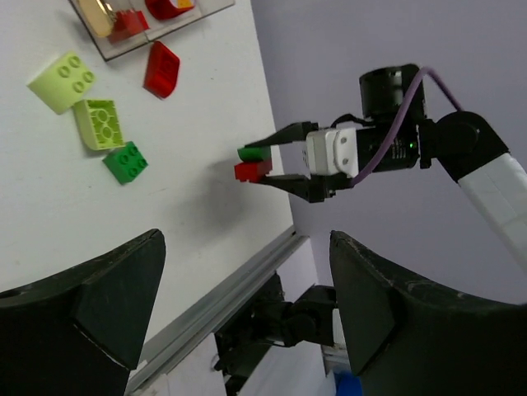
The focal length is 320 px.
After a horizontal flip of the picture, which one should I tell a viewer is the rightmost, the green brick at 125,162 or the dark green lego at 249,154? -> The green brick.
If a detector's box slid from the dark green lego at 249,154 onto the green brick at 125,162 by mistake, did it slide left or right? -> Left.
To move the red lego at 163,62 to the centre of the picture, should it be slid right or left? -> Right.
